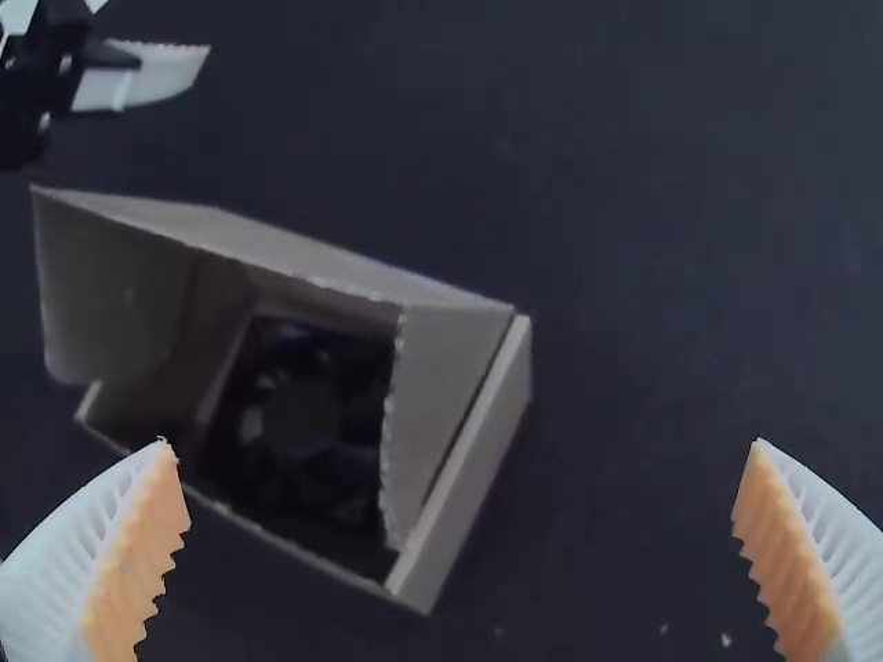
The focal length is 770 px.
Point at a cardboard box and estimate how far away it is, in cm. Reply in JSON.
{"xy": [155, 286], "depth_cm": 33.7}
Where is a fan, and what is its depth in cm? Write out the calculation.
Pixel: (298, 426)
Opposite edges: (286, 514), (315, 333)
Apparent size = √((315 − 286)² + (514 − 333)²) = 183 px
Real size ≈ 9.4 cm
Distance = focal length × real size / apparent size = 770 × 9.4 / 183 = 39.6 cm
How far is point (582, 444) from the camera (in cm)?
38.2
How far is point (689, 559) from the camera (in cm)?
34.9
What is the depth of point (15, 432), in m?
0.424
